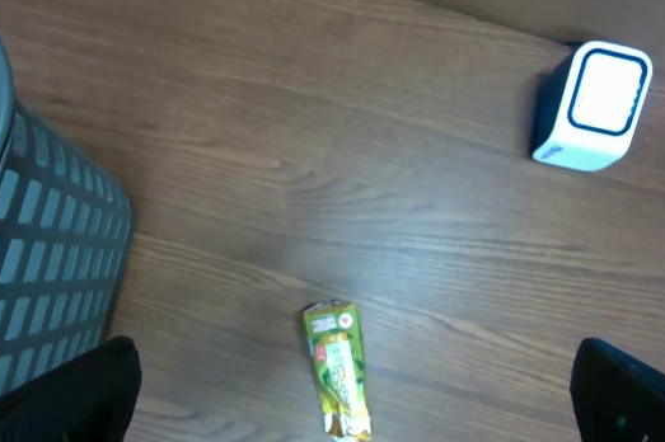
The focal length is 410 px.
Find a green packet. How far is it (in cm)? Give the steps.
Pixel: (328, 316)
Edge pixels: (315, 376), (364, 367)
Size in pixels = sqrt((364 - 315)^2 + (376 - 367)^2) = 50 px
True size: about 4.9 cm
Distance from the camera = focal length * true size / size in pixels = 410 * 4.9 / 50 = 40.2 cm
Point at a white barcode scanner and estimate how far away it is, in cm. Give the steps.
Pixel: (596, 85)
Edge pixels: (569, 168), (608, 43)
Size in pixels = sqrt((608 - 569)^2 + (168 - 43)^2) = 131 px
True size: about 13.9 cm
Distance from the camera = focal length * true size / size in pixels = 410 * 13.9 / 131 = 43.5 cm
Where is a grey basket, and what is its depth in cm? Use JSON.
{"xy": [37, 212], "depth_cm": 25.2}
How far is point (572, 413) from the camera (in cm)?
8.6
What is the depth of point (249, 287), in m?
0.454
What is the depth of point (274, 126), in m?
0.484
